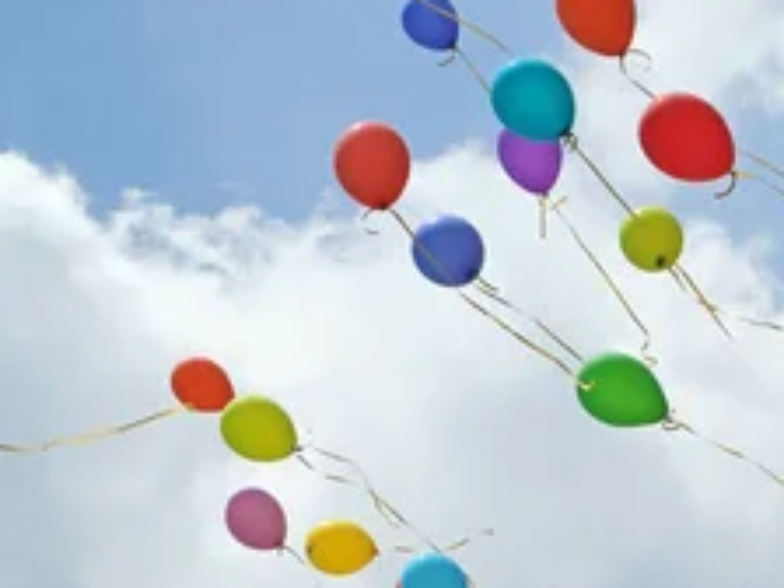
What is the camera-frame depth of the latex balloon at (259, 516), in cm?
994.5
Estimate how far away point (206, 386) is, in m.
9.930
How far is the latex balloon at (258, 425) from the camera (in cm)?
935.2
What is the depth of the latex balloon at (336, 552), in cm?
990.6
